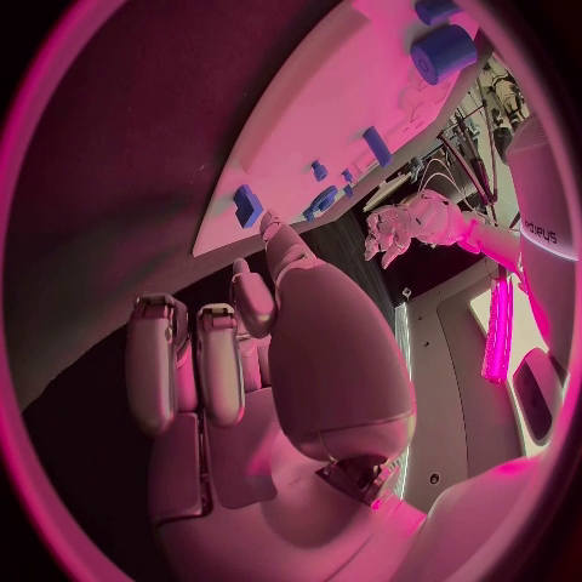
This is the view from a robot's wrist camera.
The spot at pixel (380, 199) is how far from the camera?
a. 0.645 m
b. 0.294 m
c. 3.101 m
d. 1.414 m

d

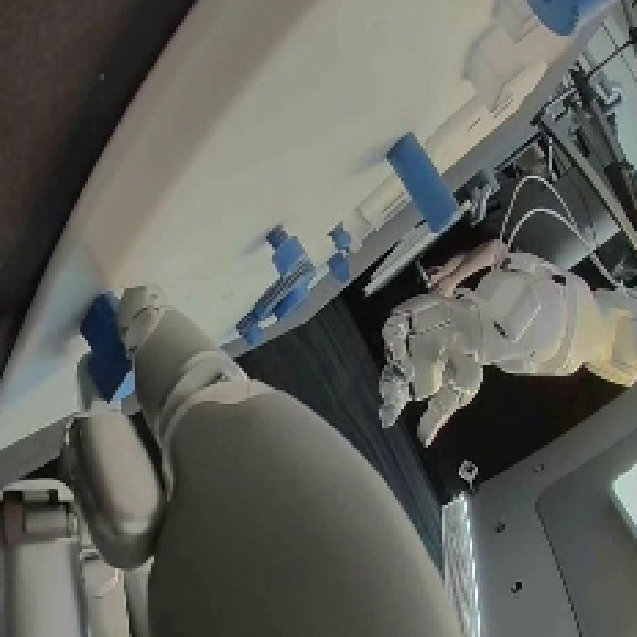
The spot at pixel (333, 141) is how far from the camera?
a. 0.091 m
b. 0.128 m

b

